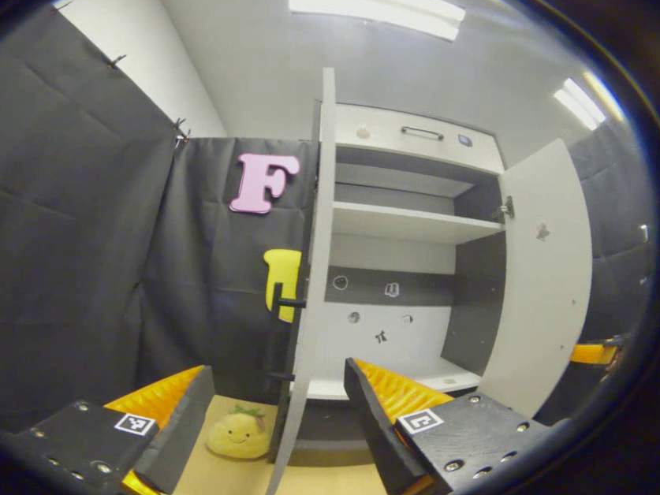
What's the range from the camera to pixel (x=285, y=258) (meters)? 0.574
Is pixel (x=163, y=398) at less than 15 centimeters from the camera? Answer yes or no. Yes.
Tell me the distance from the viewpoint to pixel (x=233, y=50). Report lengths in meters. 0.965
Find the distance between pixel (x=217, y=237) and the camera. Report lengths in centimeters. 57.8
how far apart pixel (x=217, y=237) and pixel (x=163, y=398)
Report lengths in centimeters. 55.2
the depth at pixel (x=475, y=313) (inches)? 15.7
